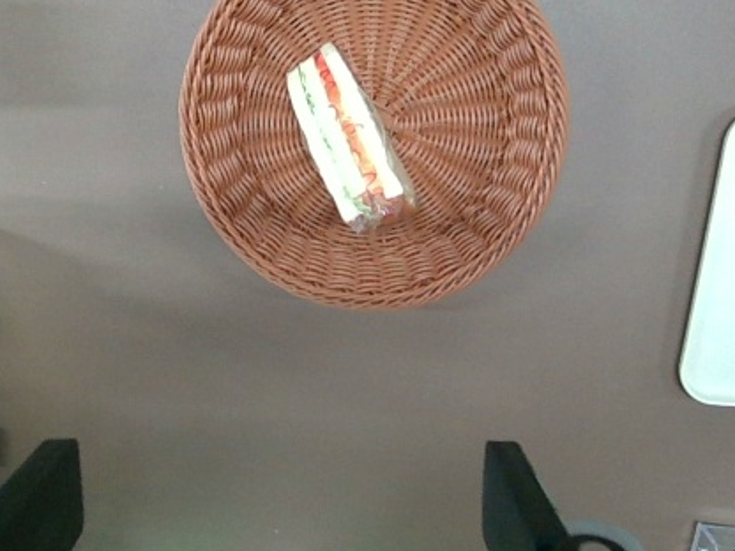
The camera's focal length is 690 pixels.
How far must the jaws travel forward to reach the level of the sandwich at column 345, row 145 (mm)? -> 331 mm
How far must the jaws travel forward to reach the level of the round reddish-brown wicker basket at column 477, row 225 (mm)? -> 401 mm
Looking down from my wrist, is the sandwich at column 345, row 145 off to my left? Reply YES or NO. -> NO
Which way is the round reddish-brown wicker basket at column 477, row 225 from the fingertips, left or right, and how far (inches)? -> right: 5.0 in
